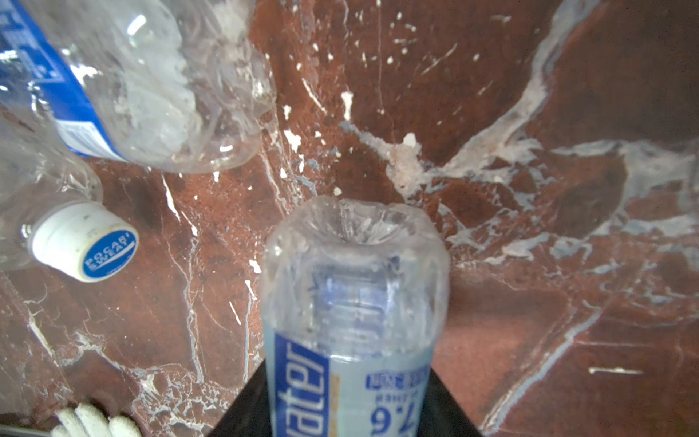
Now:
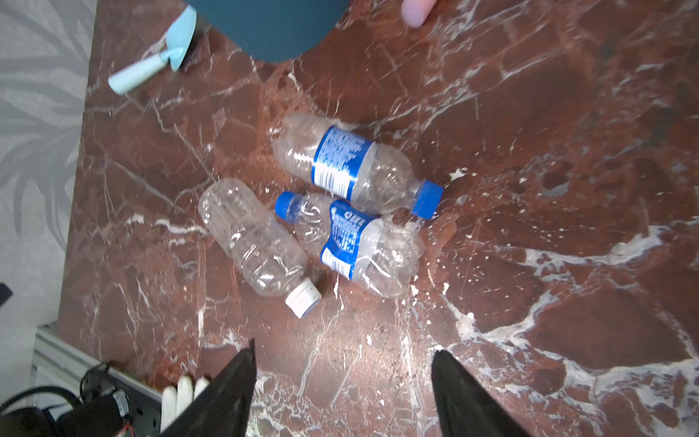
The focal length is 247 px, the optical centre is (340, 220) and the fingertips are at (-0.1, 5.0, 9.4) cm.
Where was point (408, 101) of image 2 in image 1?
out of view
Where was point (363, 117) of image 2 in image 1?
out of view
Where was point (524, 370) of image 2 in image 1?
[535, 206]
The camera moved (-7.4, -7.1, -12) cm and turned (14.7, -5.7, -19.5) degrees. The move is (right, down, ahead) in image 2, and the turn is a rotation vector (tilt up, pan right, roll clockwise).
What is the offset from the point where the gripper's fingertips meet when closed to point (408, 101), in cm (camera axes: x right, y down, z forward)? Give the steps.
In image 1: out of view, so can't triangulate
Depth ≈ 25.1 cm
Right of the camera ≈ 7.0 cm
Down from the camera ≈ -11.4 cm
Offset = (right, down, depth) - fingertips = (7.0, -11.4, 25.1) - (-0.1, 5.0, 9.4) = (7.1, -16.4, 15.7) cm
Between the fingers? no
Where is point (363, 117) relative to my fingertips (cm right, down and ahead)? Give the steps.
In image 1: out of view, so can't triangulate
Depth ≈ 26.9 cm
Right of the camera ≈ 2.5 cm
Down from the camera ≈ -10.5 cm
Offset = (right, down, depth) - fingertips = (2.5, -10.5, 26.9) - (-0.1, 5.0, 9.4) = (2.6, -15.5, 17.5) cm
Between the fingers? no
